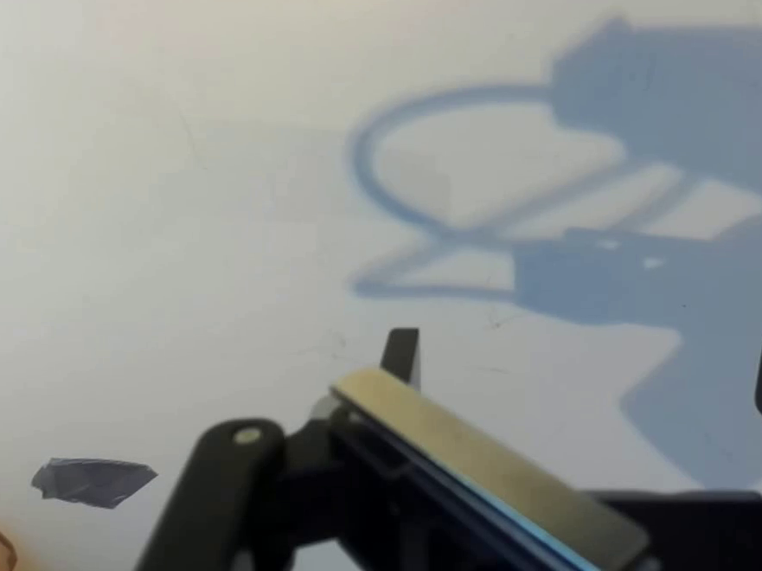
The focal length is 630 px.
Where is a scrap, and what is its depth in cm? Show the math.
Location: (93, 481)
Edges: (33, 476), (141, 488)
Span in the image = √((141 - 33)² + (488 - 476)²) = 109 px
Physical span ≈ 6.4 cm
Depth = focal length · physical span / span in the image = 630 · 6.4 / 109 = 37.0 cm
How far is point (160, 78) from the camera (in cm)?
26.0
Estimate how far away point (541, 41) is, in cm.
24.2
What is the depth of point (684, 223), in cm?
27.1
